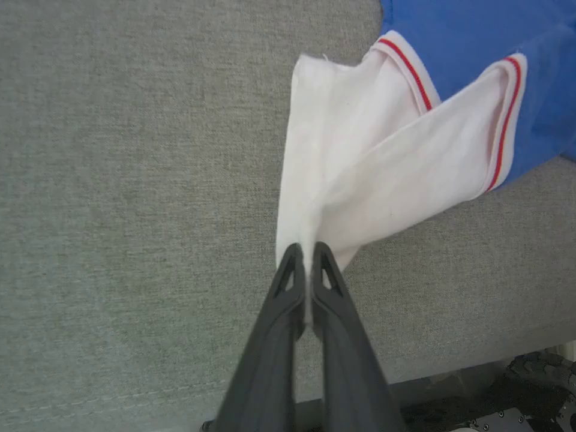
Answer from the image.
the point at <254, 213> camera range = 0.148 m
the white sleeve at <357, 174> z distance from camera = 0.122 m
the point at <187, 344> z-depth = 0.138 m
